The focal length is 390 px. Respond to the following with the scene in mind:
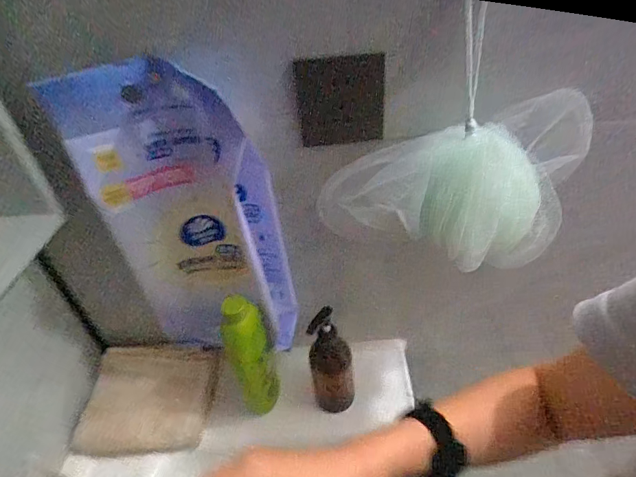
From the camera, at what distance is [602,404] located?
0.322 metres

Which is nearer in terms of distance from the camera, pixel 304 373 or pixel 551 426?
pixel 551 426

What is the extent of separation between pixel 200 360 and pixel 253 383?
0.089 m

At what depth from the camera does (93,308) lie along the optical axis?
1.836ft

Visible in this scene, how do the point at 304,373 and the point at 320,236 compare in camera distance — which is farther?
the point at 304,373

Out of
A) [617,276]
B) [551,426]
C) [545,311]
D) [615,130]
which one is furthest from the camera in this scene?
[545,311]

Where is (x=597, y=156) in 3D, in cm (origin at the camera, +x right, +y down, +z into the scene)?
(32.9, -9.7, 46.1)

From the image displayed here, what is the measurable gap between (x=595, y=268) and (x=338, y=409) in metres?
0.419

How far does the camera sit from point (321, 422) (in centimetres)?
57.4

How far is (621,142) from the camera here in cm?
44.7

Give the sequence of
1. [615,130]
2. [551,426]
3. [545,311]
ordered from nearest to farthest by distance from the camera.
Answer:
[551,426], [615,130], [545,311]

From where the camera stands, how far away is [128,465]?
517 mm

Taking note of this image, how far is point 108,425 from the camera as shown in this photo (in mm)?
531

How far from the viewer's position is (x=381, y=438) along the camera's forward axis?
0.303m

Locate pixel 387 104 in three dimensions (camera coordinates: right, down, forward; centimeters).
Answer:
(6.9, -13.4, 39.3)

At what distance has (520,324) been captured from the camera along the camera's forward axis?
625 mm

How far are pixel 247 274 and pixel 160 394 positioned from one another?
21.5 cm

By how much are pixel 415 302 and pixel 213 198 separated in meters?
0.348

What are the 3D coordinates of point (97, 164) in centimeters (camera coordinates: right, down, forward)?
(-21.9, -7.3, 38.7)

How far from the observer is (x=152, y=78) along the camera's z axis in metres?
0.363

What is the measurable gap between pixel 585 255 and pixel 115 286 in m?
0.646

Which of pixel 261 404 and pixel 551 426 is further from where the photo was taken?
pixel 261 404

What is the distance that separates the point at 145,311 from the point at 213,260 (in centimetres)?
13.1
